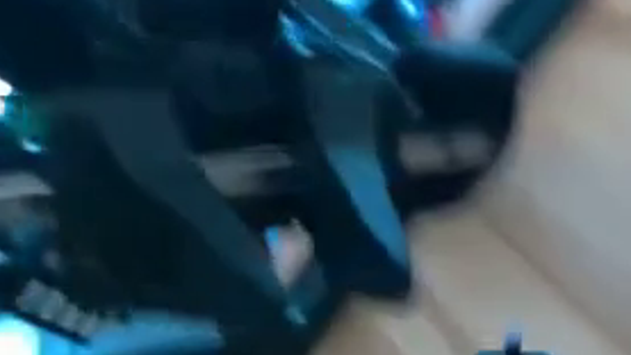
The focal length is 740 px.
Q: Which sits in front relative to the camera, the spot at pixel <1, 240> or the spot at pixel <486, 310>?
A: Comparing how far the spot at pixel <1, 240> and the spot at pixel <486, 310> are from the camera, the nearer is the spot at pixel <1, 240>.
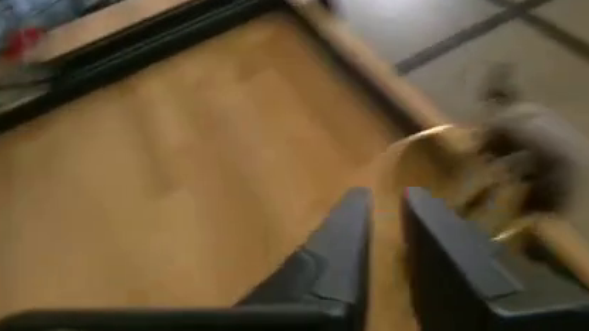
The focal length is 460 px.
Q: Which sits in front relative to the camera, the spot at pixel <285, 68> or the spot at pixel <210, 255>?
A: Comparing how far the spot at pixel <285, 68> and the spot at pixel <210, 255> are from the camera, the nearer is the spot at pixel <210, 255>.
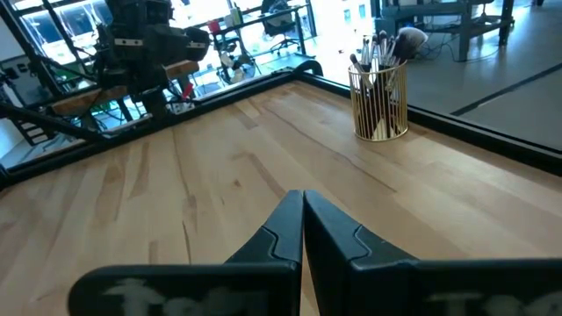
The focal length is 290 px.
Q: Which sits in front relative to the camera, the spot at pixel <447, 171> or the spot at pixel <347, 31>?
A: Comparing how far the spot at pixel <447, 171> and the spot at pixel <347, 31> are from the camera, the nearer is the spot at pixel <447, 171>.
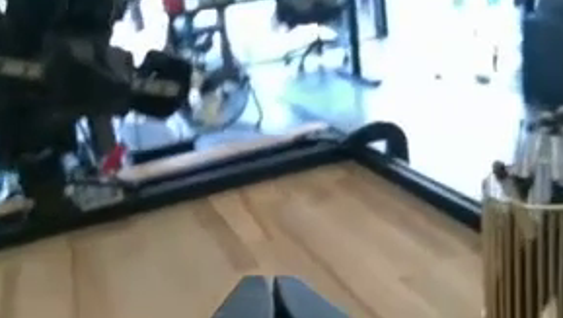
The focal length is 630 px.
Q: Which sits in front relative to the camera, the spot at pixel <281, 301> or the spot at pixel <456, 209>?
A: Comparing how far the spot at pixel <281, 301> and the spot at pixel <456, 209> are from the camera, the nearer is the spot at pixel <281, 301>.
